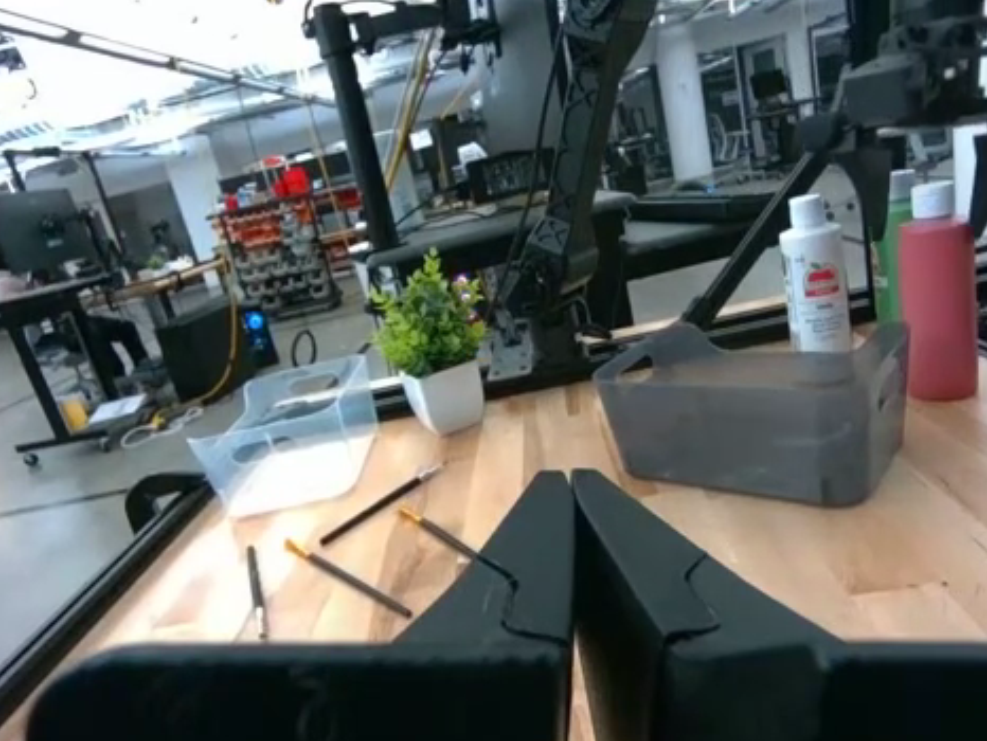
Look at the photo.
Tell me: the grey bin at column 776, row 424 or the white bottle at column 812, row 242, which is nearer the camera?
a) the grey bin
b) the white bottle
a) the grey bin
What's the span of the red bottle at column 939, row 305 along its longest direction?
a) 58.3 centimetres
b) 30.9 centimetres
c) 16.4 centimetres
c) 16.4 centimetres
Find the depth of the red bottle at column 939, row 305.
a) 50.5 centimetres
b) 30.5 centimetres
a) 50.5 centimetres
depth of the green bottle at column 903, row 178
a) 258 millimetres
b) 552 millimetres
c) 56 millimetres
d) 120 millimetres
b) 552 millimetres
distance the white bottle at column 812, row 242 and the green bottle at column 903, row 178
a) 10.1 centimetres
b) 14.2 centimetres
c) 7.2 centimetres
a) 10.1 centimetres
